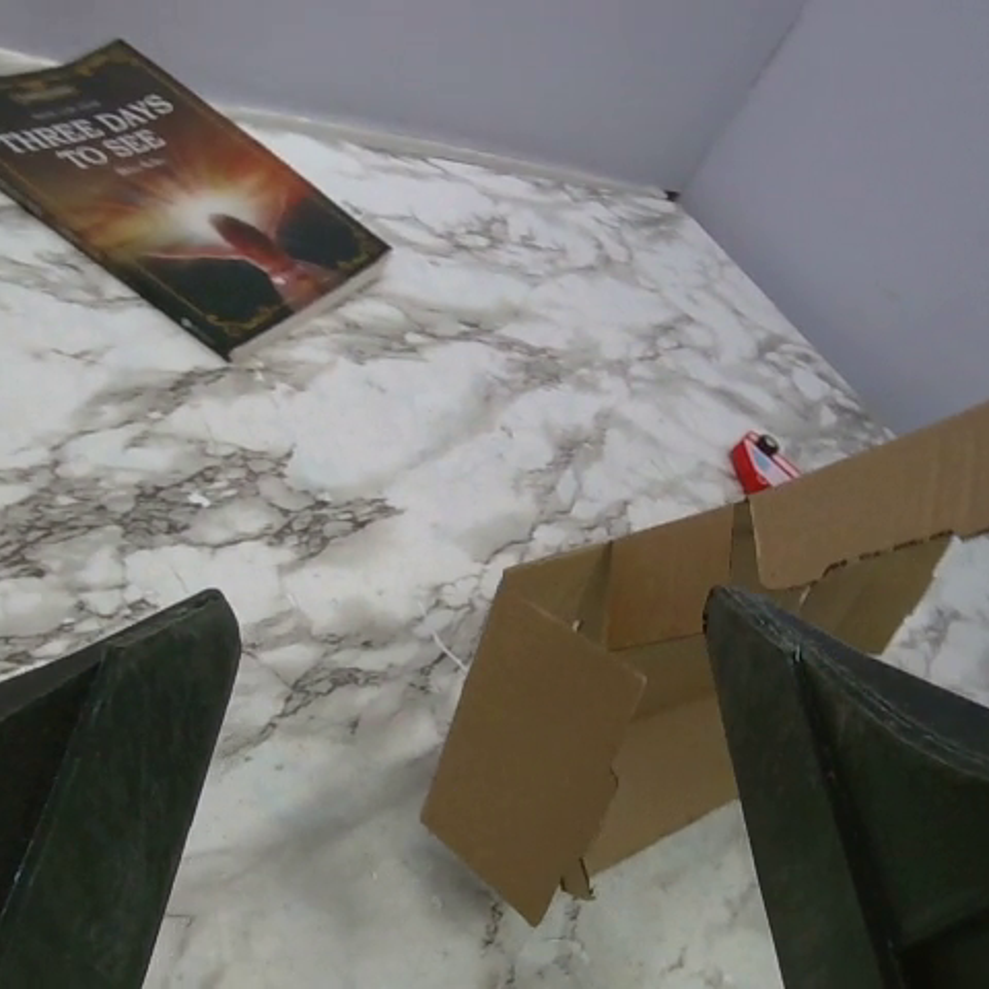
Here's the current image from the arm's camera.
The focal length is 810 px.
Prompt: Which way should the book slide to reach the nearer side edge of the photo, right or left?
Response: left

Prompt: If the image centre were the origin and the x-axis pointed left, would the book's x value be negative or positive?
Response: positive

